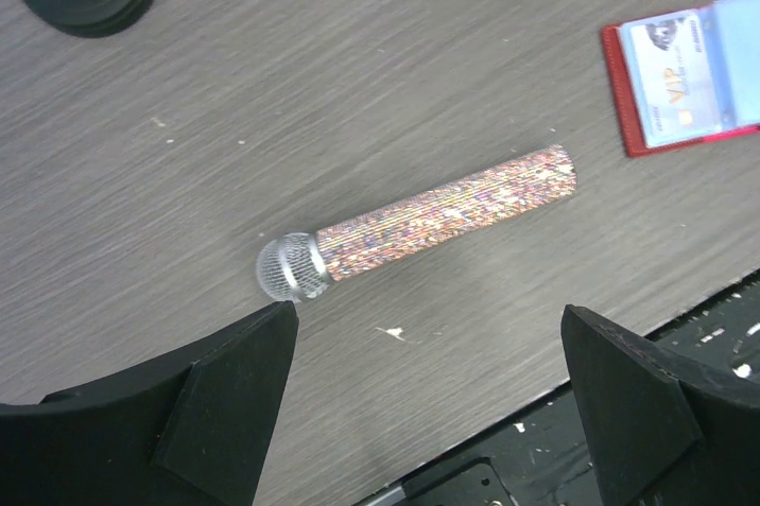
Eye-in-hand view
Input: If a vertical line is drawn on the image halfway between the glittery microphone and the pale credit card at (678, 106), is the pale credit card at (678, 106) to its right or left?
Output: Right
Input: If a vertical crop line were drawn between the pale credit card at (678, 106) and the glittery microphone, which side, right or left, should you keep to retain the pale credit card at (678, 106)?
Output: Right
